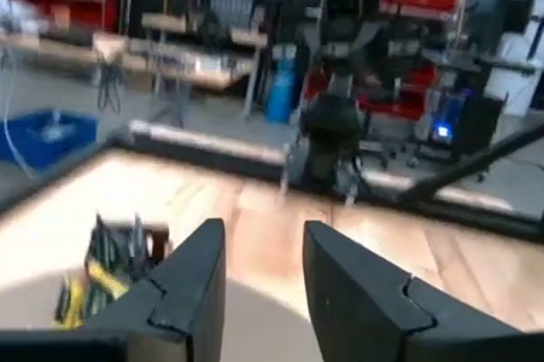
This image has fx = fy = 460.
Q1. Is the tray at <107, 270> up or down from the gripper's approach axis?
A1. down

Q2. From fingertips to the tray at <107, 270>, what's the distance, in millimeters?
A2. roughly 292 mm

